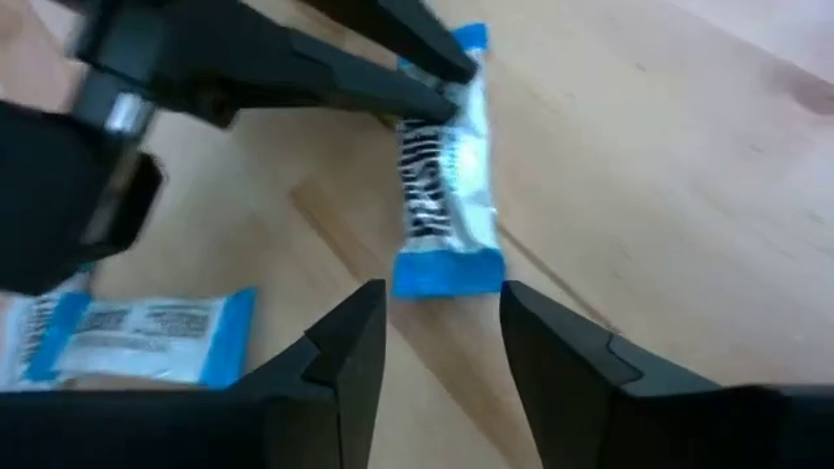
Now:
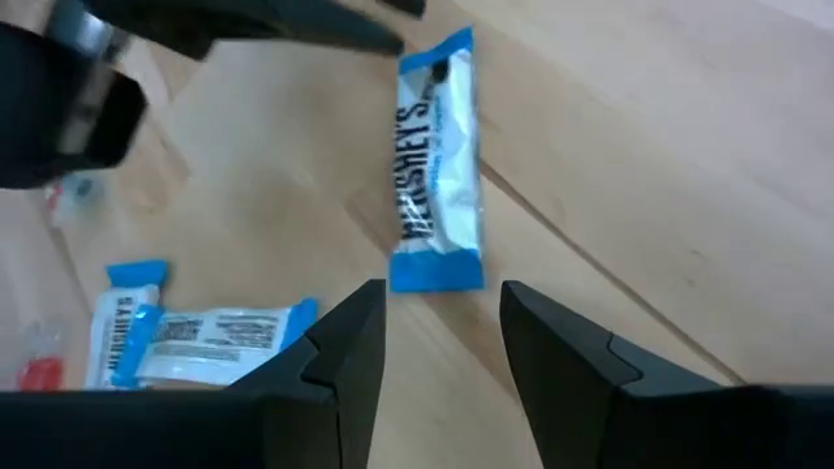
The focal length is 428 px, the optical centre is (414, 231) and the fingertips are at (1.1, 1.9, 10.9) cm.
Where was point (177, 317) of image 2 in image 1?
[105, 306]
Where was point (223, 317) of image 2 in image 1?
[154, 307]
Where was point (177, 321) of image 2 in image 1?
[105, 310]
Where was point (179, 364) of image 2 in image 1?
[103, 355]
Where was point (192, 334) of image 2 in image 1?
[119, 324]
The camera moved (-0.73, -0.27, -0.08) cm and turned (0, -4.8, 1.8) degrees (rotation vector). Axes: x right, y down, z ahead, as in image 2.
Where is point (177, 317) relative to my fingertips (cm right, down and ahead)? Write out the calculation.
Same point in image 1: (105, 306)
Lens distortion: small, but the parallax is too slight for a reliable depth
Depth by eye ≈ 17.0 cm
Right of the camera = (x - centre x) · depth / focal length = (177 - 414) · 17.0 / 428 = -9.4 cm
Down from the camera = (y - centre y) · depth / focal length = (317 - 231) · 17.0 / 428 = 3.4 cm
From the fingertips = (right, down, depth) - fingertips = (-9.4, 3.4, 17.0) - (1.1, 1.9, 10.9) = (-10.5, 1.5, 6.1) cm
Between the fingers? no
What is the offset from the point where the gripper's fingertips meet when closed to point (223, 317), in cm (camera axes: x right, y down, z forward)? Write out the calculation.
Same point in image 1: (154, 307)
Lens distortion: small
Corrected for the turn = (154, 307) rotated by (0, 4.8, -1.8) degrees = (203, 311)
Parallax in x = 203 - 223 = -20 px
Pixels from centre = 203 - 414 = -211 px
Depth = (focal length · move right - pixels from centre · move ahead) / parallax = (428 · (-0.73) - (-211) · (-0.08)) / (-20) = (-312.44 - 16.88) / (-20) = -329.32 / (-20) = 16.5 cm
Right of the camera = (x - centre x) · depth / focal length = (223 - 414) · 16.5 / 428 = -7.4 cm
Down from the camera = (y - centre y) · depth / focal length = (317 - 231) · 16.5 / 428 = 3.3 cm
From the fingertips = (right, down, depth) - fingertips = (-7.4, 3.3, 16.5) - (1.1, 1.9, 10.9) = (-8.5, 1.4, 5.6) cm
Between the fingers? no
